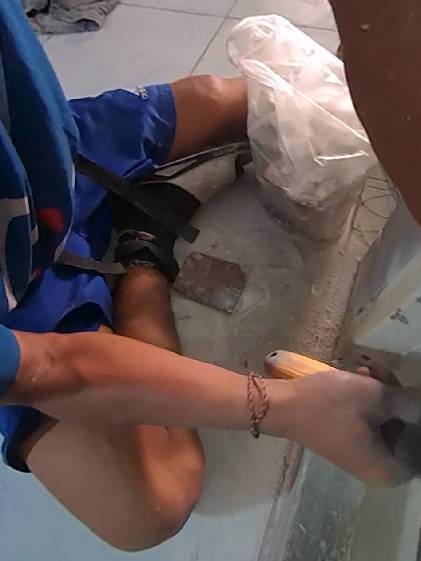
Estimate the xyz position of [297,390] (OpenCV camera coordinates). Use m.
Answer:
(0.061, 0.077, 0.239)

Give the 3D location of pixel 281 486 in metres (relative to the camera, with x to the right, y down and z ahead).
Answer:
(0.084, 0.245, 0.405)

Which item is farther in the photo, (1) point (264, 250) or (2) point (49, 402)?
(1) point (264, 250)

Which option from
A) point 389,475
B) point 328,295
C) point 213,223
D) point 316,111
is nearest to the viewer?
point 389,475

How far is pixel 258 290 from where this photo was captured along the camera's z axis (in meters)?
0.511

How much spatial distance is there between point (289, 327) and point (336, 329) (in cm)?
6.4

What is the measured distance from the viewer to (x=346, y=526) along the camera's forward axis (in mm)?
341

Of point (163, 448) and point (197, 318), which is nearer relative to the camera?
point (163, 448)

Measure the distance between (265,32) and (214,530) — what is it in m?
0.645

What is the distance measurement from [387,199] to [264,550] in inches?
20.21

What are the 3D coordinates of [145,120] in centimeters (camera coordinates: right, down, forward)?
(-10.1, -25.0, 53.1)

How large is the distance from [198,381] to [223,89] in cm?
50.8

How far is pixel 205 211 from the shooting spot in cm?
56.9

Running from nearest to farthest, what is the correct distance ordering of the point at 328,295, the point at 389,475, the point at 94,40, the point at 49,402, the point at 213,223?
1. the point at 389,475
2. the point at 49,402
3. the point at 328,295
4. the point at 213,223
5. the point at 94,40

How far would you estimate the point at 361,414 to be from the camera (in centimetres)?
21.6

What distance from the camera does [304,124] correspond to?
1.386 feet

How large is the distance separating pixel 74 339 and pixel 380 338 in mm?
291

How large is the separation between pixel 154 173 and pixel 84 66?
51.5 centimetres

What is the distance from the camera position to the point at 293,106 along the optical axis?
16.53 inches

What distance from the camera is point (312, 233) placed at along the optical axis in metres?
0.513

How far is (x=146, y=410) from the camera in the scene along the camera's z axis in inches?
10.95

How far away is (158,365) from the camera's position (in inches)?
11.21
